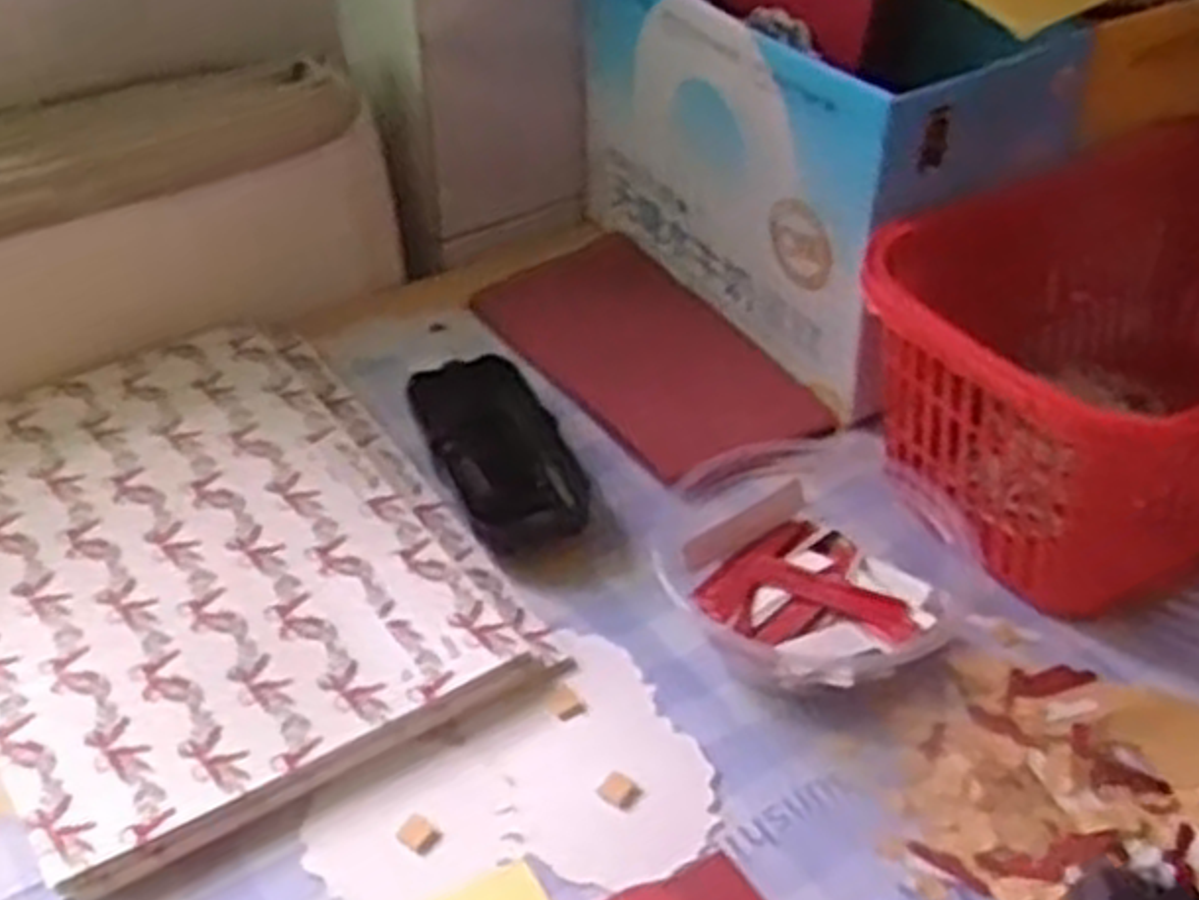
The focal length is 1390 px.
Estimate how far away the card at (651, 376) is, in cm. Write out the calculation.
Opposite edges: (470, 304), (835, 427)
Physical size ≈ 18.3 cm
Size in pixels = √((835 − 470)² + (427 − 304)²) = 385 px
Distance = focal length × physical size / size in pixels = 1390 × 18.3 / 385 = 66.1 cm
